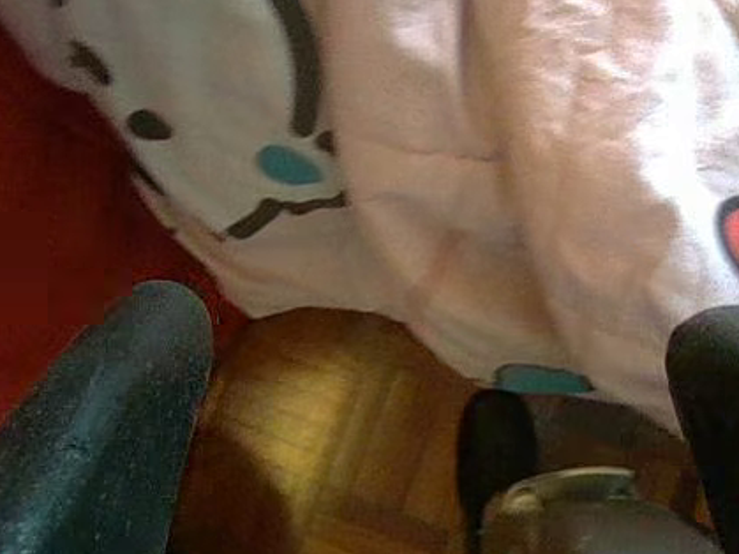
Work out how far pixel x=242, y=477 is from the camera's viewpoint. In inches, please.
25.5 in, roughly.
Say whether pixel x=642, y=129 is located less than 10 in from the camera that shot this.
yes
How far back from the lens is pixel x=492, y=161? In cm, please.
The camera is 23.4 cm from pixel x=492, y=161.
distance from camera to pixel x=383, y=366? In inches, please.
Roughly 25.5 in from the viewpoint.
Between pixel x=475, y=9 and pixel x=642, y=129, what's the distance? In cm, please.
Best guess: 6.2 cm.
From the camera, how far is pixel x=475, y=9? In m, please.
About 0.211 m from the camera.
